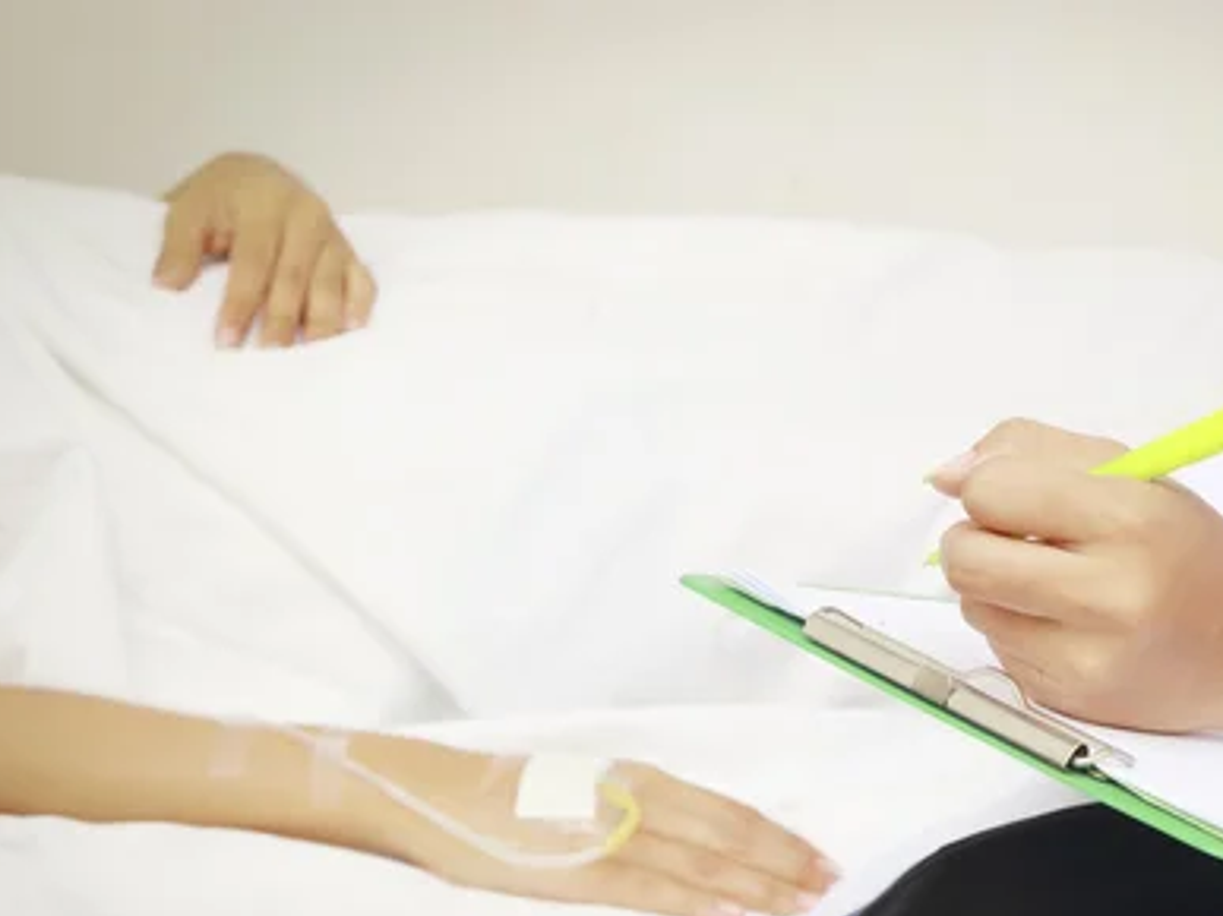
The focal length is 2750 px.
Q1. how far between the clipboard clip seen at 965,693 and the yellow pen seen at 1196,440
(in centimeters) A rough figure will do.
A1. Approximately 10 centimeters

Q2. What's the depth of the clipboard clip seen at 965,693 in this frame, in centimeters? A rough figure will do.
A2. Approximately 80 centimeters

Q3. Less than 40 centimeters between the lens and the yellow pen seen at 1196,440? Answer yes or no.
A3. No

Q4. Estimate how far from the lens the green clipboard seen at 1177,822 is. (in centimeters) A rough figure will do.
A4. Approximately 74 centimeters

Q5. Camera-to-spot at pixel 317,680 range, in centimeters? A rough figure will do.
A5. Approximately 113 centimeters

